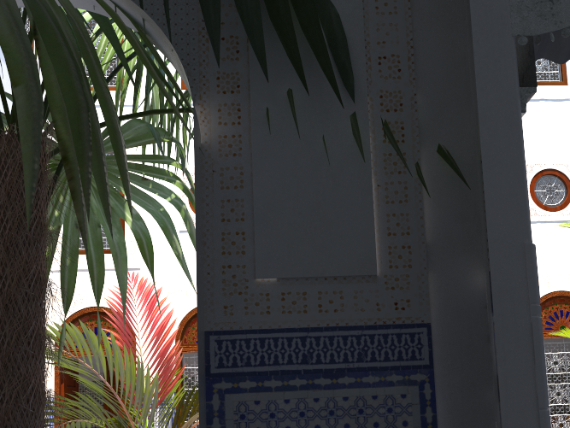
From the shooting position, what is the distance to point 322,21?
1.70m

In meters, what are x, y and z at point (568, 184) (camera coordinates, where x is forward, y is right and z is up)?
(6.50, 2.49, 0.26)

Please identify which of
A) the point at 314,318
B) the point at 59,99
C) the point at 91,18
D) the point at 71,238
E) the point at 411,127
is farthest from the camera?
the point at 91,18

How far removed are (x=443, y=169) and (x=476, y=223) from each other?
140 millimetres

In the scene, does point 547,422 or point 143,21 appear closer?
point 547,422

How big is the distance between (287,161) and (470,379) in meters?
0.60

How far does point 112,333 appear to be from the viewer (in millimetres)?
4714

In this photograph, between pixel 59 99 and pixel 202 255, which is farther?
pixel 202 255

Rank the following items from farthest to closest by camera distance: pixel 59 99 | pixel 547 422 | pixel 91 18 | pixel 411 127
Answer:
pixel 91 18 > pixel 411 127 > pixel 59 99 > pixel 547 422

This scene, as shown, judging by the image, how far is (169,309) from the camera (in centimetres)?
616

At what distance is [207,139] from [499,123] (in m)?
0.62

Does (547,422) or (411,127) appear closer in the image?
(547,422)

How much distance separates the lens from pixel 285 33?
5.26ft

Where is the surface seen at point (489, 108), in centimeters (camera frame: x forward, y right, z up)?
(137, 37, 19)

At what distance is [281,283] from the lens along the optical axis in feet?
5.14

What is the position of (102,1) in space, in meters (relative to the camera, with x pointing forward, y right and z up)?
(1.55, -0.36, 0.41)

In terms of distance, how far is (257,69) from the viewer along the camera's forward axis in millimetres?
1678

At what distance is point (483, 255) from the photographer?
5.25 feet

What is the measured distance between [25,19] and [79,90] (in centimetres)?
103

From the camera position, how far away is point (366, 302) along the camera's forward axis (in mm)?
1557

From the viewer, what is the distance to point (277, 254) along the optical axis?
157cm

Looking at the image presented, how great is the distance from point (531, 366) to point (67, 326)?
12.4ft

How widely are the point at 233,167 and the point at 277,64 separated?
0.82 feet
